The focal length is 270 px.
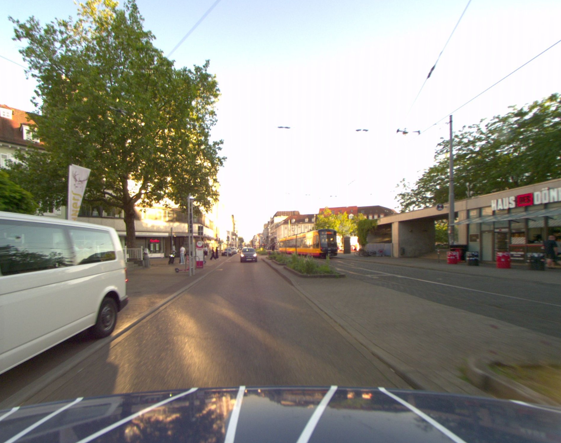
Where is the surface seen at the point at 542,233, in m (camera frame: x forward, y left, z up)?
(19.74, -16.25, -0.95)

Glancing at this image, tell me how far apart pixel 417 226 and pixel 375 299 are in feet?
88.1

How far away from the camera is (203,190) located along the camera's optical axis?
2066cm

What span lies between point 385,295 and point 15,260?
336 inches

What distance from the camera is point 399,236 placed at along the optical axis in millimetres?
31593

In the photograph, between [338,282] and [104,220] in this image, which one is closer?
[338,282]

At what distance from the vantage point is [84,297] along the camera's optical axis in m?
3.52

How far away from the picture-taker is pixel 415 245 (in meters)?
31.7

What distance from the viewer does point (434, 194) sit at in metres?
34.2

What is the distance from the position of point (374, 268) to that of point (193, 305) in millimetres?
13004

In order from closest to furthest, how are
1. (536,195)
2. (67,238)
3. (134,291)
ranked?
(67,238) < (134,291) < (536,195)

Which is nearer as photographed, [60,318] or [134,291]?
[60,318]

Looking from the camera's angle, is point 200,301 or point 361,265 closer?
point 200,301

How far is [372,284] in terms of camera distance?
34.9 feet

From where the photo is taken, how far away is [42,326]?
105 inches

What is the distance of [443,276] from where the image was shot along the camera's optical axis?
13.7m

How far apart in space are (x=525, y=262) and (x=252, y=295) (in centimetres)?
1810

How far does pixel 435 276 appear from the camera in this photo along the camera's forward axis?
534 inches

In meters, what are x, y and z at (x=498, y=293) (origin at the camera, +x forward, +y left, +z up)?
(9.05, -6.48, -2.26)

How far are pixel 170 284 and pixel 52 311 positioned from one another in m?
8.88

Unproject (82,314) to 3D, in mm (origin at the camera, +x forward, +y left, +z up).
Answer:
(3455, 2891, -1338)

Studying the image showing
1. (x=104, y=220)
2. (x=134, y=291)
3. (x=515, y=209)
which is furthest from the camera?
(x=104, y=220)

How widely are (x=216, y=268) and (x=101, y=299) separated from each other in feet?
56.0
